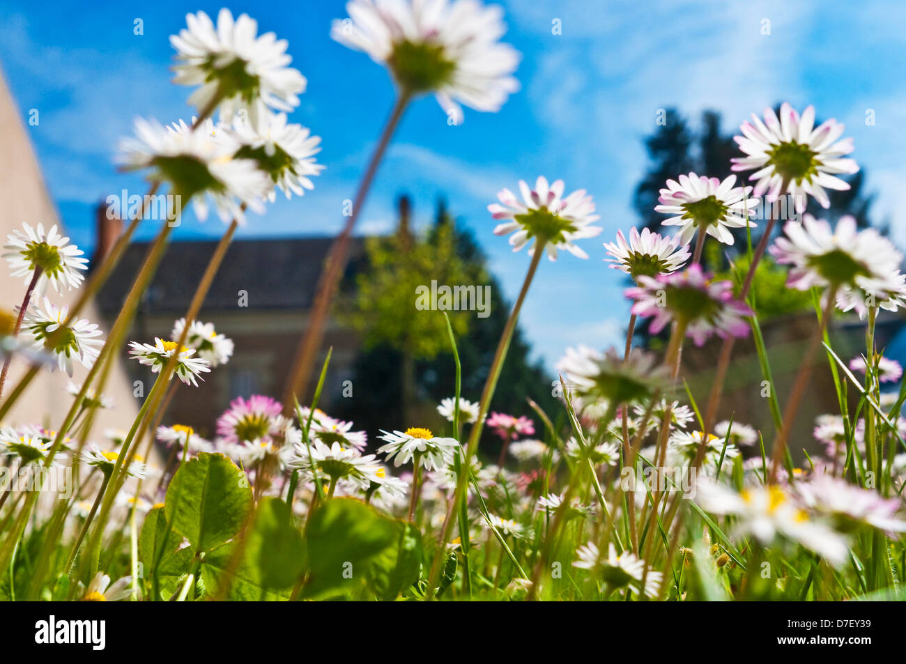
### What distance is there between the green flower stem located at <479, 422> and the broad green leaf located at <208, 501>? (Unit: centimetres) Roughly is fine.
6 cm.

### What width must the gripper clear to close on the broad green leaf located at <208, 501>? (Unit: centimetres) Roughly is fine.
2 cm.

